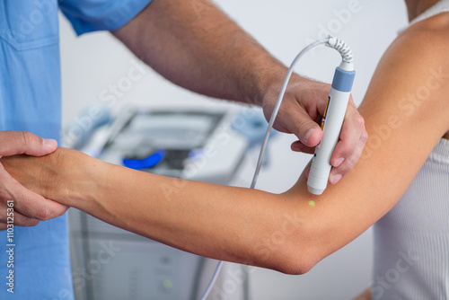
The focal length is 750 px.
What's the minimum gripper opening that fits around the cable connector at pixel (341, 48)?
1.1 centimetres
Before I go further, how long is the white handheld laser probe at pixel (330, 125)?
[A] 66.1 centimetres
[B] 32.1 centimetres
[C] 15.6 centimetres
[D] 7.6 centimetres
[C]
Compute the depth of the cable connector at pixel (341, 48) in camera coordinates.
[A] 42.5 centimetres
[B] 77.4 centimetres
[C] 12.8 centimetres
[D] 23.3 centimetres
[B]
